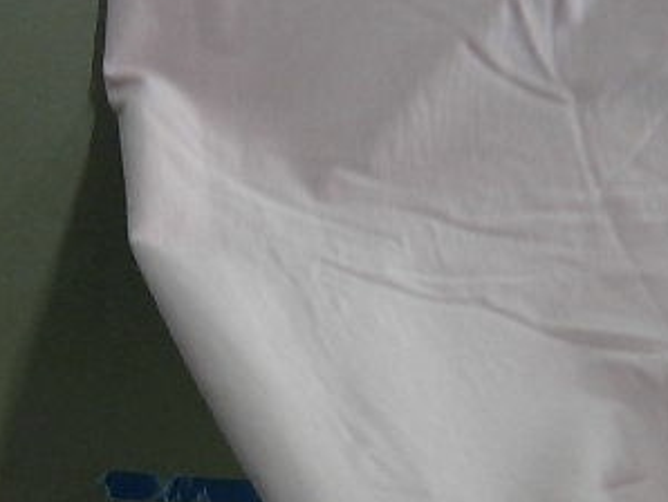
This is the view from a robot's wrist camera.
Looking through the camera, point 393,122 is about 15 inches away.
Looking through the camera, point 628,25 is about 16 inches away.
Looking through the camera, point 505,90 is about 16 inches away.
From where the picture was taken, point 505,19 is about 16 inches away.
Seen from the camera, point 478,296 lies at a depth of 14 inches.
